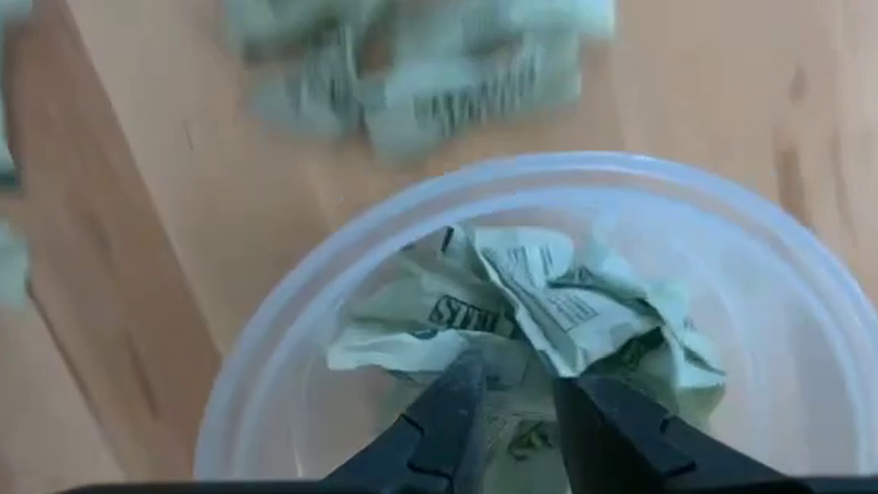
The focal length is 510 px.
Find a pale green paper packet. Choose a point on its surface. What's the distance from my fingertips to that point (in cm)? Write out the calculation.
Where the fingertips would meet: at (527, 370), depth ≈ 10.9 cm
Pale green paper packet: at (428, 99), depth ≈ 13.1 cm
Ahead = object depth - fingertip depth = 13.1 - 10.9 = 2.2 cm
Right of the fingertips ≈ -2.3 cm
Down from the fingertips ≈ -6.6 cm
Straight-line distance = √(ahead² + right² + down²) = √(2.2² + (-2.3)² + (-6.6)²) = 7.3 cm
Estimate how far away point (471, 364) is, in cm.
9.9
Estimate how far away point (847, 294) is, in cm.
16.5
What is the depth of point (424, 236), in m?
0.151
